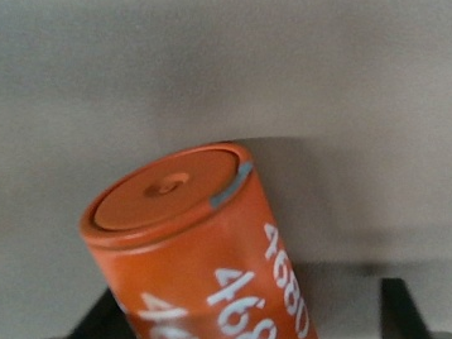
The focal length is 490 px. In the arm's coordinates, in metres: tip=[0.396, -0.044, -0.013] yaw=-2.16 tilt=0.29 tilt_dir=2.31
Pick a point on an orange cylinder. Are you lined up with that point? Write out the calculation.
Orange cylinder: at (181, 235)
Going straight down, the gripper lands at: (259, 297)
Error right in the image ≈ -0.010 m
Error up in the image ≈ 0.055 m
Image right, in the arm's axes = (cos(yaw), sin(yaw)) = (cos(-2.16), sin(-2.16)) = (-0.556, -0.831)
Image up, in the arm's axes = (-sin(yaw), cos(yaw)) = (0.831, -0.556)
Move = error right · image right + error up · image up = -0.010 · (-0.556, -0.831) + 0.055 · (0.831, -0.556) = (0.051, -0.022) m
Target = tip + move = (0.396, -0.044) + (0.051, -0.022) = (0.447, -0.066) m
Distance to move = √(0.051² + (-0.022)²) = 0.056 m
Lined up (within 0.02 m)? 0.056 ≥ 0.02, so no
